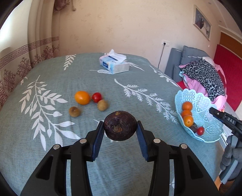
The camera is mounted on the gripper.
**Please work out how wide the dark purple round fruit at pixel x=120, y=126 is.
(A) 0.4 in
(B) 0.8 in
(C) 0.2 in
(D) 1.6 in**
(D) 1.6 in

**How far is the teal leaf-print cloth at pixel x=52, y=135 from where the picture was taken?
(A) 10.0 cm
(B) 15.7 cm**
(B) 15.7 cm

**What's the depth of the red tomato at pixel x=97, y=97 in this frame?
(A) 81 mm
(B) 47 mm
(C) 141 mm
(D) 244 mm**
(D) 244 mm

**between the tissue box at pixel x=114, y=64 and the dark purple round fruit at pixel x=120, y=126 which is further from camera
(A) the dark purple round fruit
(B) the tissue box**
(B) the tissue box

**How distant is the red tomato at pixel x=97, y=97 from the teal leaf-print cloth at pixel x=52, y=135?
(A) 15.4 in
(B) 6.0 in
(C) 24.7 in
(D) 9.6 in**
(B) 6.0 in

